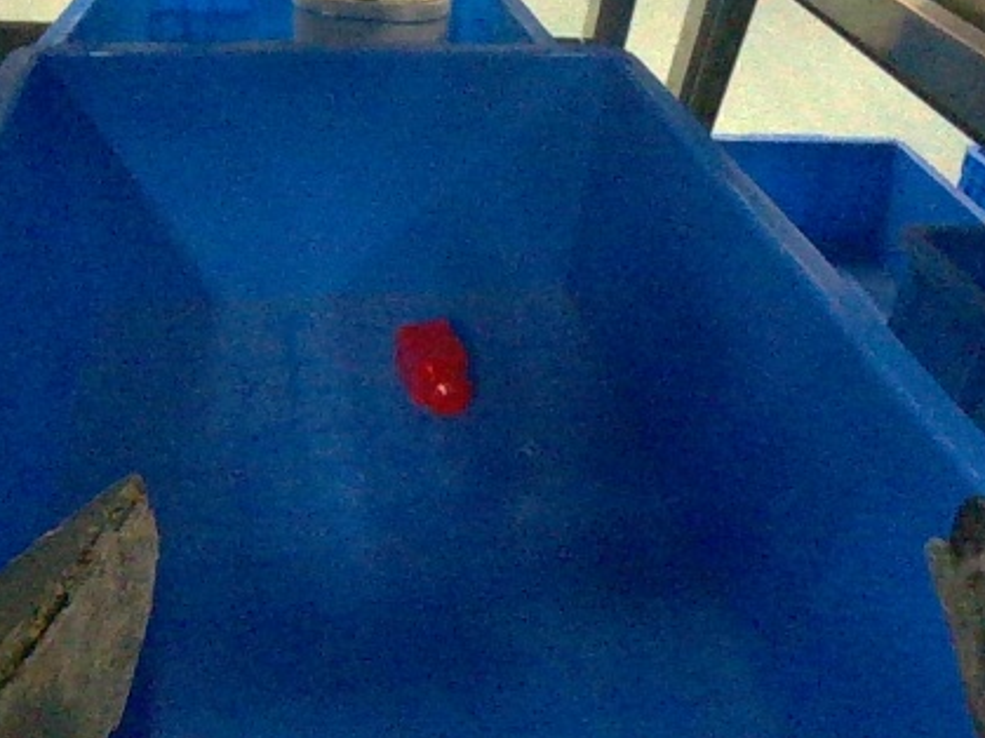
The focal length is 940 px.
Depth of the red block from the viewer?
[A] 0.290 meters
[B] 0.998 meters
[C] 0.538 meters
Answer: C
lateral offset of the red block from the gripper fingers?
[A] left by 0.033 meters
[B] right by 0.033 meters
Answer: A
